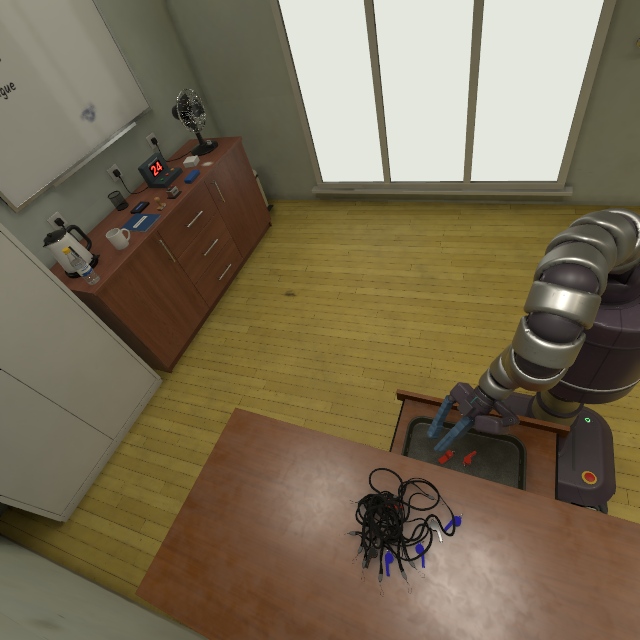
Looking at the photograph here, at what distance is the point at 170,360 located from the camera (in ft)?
8.136

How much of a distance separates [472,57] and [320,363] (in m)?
1.997

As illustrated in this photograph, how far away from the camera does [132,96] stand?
248.6cm

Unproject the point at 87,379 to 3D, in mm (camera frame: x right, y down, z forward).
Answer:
(-1235, 316, 2012)

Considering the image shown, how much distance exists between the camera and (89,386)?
79.86 inches

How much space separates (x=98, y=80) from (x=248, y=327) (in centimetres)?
174.5

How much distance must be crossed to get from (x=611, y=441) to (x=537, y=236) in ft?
4.925

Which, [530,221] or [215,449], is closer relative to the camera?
[215,449]

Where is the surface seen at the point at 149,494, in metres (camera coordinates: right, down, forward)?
(-0.909, 0.930, 2.018)

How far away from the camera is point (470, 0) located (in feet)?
6.666

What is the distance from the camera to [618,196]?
2.529 meters

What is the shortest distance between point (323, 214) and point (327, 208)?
0.087m

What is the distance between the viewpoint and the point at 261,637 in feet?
2.966

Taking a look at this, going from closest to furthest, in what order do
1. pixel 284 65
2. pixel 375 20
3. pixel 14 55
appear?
pixel 14 55 < pixel 375 20 < pixel 284 65

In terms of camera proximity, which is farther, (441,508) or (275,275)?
(275,275)

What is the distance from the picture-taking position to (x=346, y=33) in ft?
7.739

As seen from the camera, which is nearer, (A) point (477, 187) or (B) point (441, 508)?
(B) point (441, 508)

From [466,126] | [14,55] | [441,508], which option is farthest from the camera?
[466,126]

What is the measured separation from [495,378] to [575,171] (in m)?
2.300

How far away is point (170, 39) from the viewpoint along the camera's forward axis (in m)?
2.701

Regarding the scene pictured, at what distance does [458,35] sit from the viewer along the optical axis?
7.104 feet

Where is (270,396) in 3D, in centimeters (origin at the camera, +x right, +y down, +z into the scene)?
(-29.2, 45.2, 223.7)

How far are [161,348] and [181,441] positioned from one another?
0.598m
